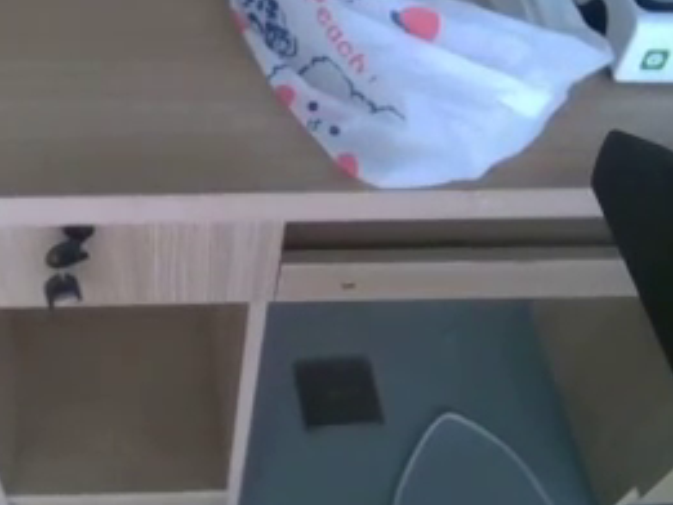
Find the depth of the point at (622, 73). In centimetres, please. It's 62.4 cm away.
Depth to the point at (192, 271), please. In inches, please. I'd say 23.2 in.
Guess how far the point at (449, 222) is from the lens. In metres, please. It's about 0.615 m away.
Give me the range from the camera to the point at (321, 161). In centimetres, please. Approximately 54.3 cm.
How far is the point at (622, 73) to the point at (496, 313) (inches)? I get 27.5 in.
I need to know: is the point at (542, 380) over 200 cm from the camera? no
